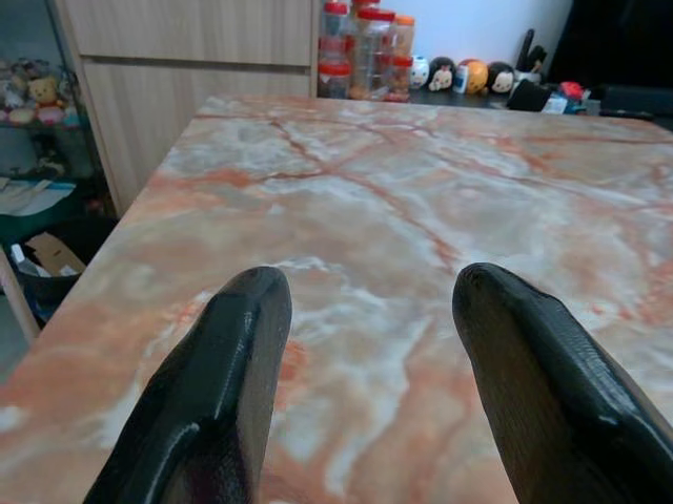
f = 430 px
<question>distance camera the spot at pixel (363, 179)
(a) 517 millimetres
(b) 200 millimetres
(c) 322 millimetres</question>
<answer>(a)</answer>
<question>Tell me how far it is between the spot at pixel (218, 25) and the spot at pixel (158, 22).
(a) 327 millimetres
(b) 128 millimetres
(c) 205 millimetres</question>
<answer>(b)</answer>
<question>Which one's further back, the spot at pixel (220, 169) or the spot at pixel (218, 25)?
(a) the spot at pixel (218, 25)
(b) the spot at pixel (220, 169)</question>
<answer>(a)</answer>
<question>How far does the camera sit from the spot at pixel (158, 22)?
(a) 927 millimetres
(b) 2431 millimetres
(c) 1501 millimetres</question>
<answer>(a)</answer>
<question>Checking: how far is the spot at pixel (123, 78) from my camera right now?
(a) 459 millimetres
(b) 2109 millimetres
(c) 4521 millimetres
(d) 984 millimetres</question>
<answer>(d)</answer>
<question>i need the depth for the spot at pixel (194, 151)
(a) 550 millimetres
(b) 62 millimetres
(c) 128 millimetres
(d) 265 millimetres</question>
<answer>(a)</answer>
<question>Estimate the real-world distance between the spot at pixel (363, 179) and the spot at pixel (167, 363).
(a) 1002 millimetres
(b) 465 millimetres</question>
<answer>(b)</answer>
